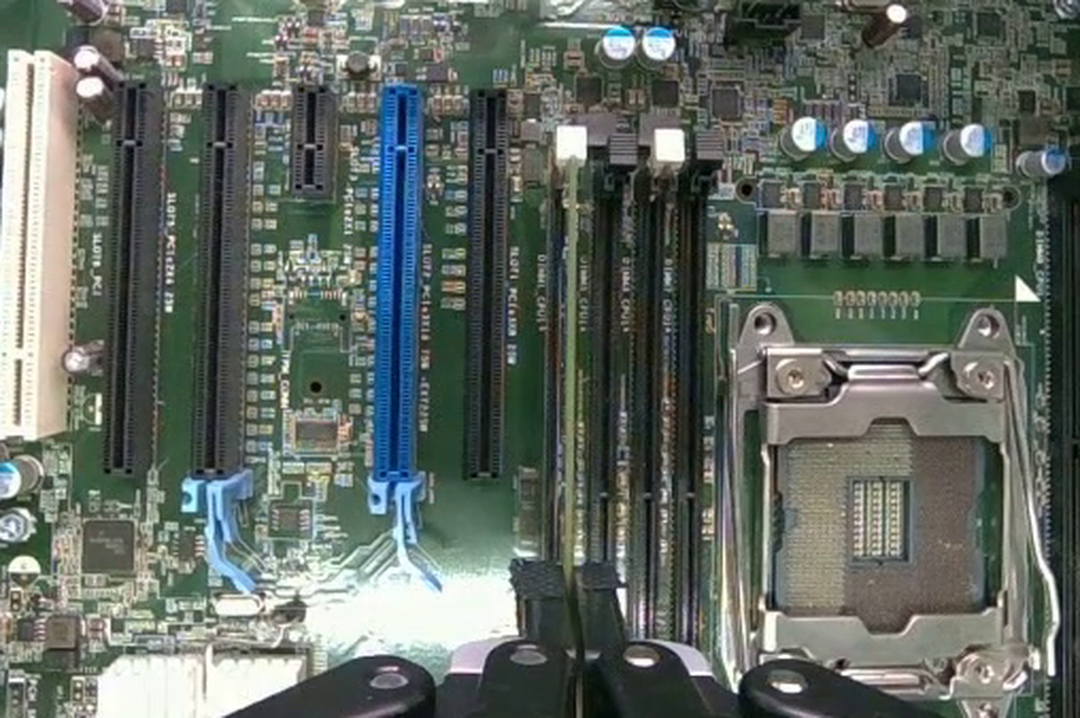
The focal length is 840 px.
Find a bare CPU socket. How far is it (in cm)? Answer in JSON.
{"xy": [879, 491], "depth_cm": 20.2}
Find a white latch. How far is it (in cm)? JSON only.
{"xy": [570, 145], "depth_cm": 18.5}
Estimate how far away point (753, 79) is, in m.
0.207
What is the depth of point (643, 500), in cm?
20.0
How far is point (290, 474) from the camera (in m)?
0.198
